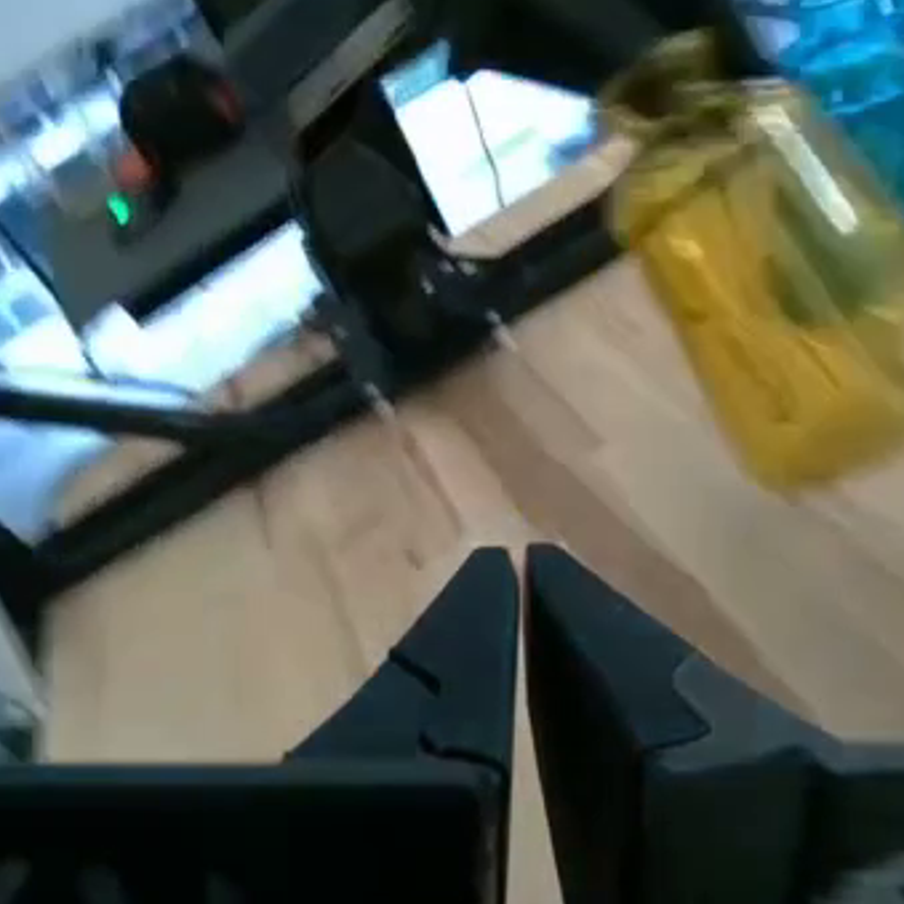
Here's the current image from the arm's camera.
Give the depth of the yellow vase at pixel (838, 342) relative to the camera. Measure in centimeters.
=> Depth: 20.0 centimeters.
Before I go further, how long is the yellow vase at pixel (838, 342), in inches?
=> 4.4 inches.
